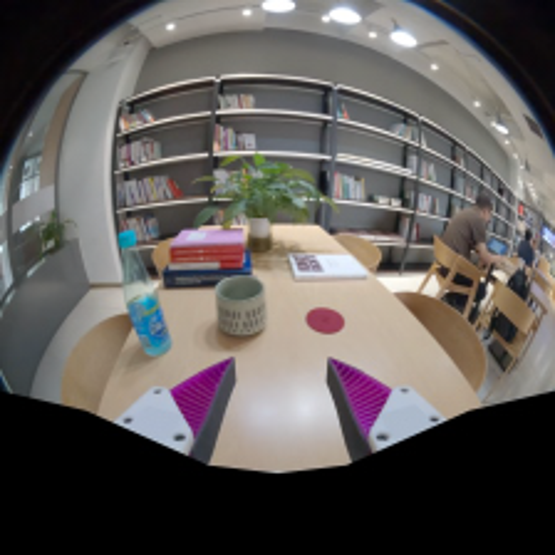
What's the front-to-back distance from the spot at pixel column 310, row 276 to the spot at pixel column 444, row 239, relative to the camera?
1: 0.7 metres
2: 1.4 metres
1
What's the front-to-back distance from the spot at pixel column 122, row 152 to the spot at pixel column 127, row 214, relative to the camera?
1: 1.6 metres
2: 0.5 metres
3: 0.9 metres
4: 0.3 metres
2
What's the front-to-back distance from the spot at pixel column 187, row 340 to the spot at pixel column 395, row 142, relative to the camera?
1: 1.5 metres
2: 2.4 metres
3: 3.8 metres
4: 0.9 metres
1
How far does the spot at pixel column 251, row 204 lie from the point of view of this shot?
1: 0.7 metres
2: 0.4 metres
1
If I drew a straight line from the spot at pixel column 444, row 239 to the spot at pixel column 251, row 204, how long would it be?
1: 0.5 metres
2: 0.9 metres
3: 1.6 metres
3
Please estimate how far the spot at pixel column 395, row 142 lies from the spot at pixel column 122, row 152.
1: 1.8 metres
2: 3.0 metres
2
